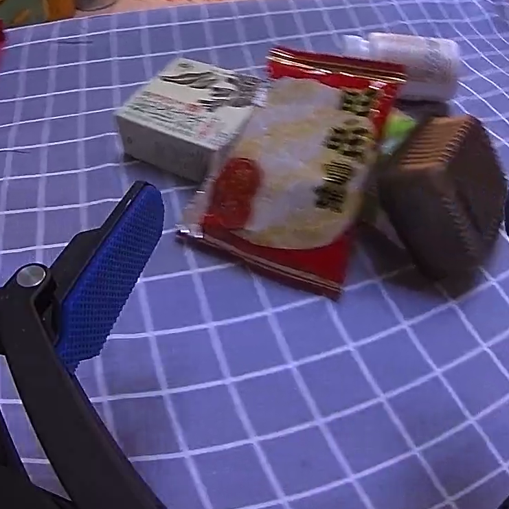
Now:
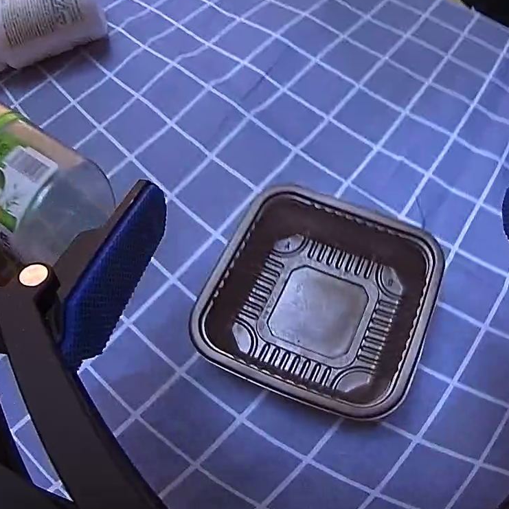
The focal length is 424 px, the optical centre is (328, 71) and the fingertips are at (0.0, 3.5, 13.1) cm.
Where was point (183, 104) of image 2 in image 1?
out of view
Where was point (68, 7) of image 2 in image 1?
[441, 69]
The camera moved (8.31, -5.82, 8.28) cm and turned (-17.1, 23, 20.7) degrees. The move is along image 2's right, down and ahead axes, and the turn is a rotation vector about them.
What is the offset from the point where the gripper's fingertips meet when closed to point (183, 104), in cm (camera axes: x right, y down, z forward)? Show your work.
In image 1: out of view, so can't triangulate
Depth ~ 20.1 cm
Right of the camera ~ -7.2 cm
Down from the camera ~ 1.6 cm
From the fingertips = (right, down, depth) - fingertips = (-7.2, 1.6, 20.1) - (0.0, 3.5, 13.1) = (-7.2, -1.9, 7.0) cm
If I closed now, would that point be between the fingertips? no
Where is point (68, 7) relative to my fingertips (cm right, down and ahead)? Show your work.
In image 1: (441, 69)
Lens distortion: too large to triangulate
Depth ~ 19.6 cm
Right of the camera ~ -14.1 cm
Down from the camera ~ -3.5 cm
From the fingertips = (right, down, depth) - fingertips = (-14.1, -3.5, 19.6) - (0.0, 3.5, 13.1) = (-14.1, -7.0, 6.5) cm
If I closed now, would that point be between the fingertips? no
